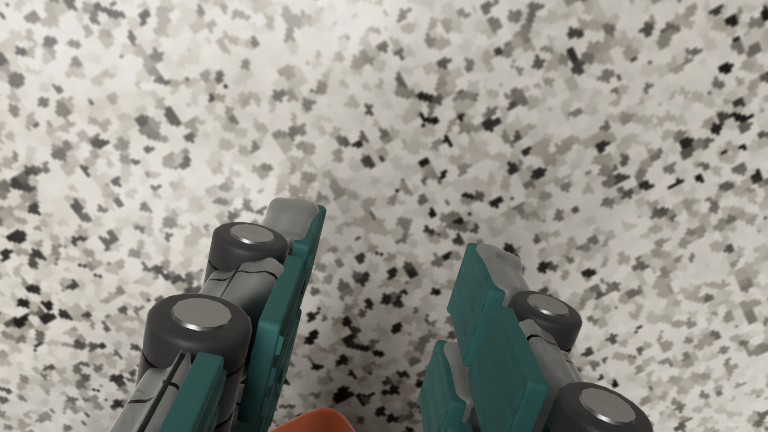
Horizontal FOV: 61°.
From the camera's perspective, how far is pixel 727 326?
0.23 meters

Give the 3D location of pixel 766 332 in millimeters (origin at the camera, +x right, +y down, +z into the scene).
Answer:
(134, 41, 227)

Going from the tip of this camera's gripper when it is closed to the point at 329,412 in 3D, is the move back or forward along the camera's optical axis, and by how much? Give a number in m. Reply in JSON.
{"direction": "forward", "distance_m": 0.030}

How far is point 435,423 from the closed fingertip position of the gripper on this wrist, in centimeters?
2.3

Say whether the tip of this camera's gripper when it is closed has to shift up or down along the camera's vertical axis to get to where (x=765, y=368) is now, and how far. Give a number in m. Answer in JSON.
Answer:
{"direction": "down", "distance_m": 0.024}

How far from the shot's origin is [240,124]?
203mm

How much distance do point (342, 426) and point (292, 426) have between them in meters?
0.01

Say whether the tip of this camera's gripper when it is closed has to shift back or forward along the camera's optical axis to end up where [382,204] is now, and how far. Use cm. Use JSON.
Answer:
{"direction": "forward", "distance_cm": 6.5}

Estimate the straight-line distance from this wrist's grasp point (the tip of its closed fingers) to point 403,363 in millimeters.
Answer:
88

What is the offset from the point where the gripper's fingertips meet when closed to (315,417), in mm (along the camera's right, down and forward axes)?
(-16, 24, 27)

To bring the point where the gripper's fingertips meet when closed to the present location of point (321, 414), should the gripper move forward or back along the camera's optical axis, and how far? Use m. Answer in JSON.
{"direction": "forward", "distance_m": 0.027}

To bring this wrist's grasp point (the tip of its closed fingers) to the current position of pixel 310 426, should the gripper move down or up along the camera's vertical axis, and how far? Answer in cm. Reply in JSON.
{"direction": "down", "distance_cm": 2.5}

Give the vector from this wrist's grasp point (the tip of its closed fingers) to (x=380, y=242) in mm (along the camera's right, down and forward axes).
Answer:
(1, -21, 69)

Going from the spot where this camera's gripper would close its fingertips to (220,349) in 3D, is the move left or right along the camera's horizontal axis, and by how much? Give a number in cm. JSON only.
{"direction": "left", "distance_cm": 2.0}

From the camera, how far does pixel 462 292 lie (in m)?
0.15

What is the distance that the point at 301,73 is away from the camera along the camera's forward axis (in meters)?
0.20

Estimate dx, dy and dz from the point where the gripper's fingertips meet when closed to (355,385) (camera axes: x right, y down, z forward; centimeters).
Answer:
(-0.8, 3.1, 8.7)

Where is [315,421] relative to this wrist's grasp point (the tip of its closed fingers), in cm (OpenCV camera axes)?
(-1.6, 2.5, 2.5)
